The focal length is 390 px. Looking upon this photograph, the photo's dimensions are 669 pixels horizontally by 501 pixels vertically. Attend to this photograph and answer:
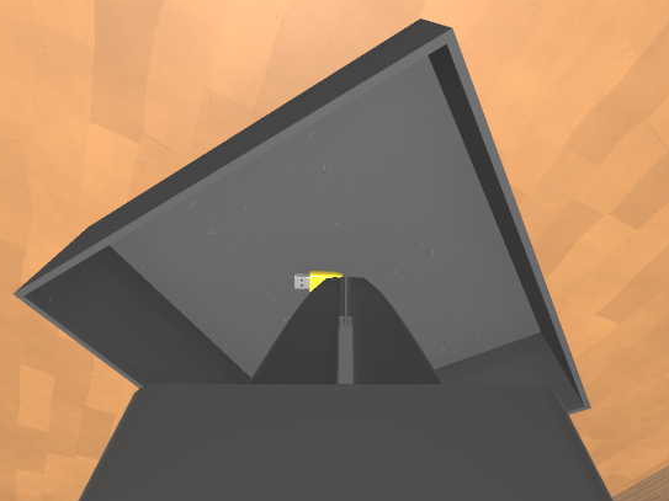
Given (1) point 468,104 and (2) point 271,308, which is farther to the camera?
(2) point 271,308

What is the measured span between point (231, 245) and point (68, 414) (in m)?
0.303

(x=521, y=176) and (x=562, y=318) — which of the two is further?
(x=562, y=318)

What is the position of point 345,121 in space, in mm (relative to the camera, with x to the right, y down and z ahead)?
(7, -81, 245)

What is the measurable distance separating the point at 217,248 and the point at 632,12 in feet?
0.980

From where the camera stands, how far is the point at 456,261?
0.301m

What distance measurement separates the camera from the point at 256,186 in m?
0.271

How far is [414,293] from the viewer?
0.320 metres

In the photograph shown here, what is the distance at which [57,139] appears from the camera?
0.260 m

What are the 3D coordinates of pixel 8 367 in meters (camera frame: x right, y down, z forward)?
(-0.317, 0.114, 0.386)

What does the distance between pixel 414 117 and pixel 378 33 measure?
0.170ft

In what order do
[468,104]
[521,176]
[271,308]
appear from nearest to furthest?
[468,104] → [521,176] → [271,308]

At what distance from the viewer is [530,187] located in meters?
0.269

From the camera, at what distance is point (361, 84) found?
16.3 centimetres

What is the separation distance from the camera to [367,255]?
30.0cm

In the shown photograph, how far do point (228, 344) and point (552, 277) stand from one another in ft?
0.933

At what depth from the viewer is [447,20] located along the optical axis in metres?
0.216
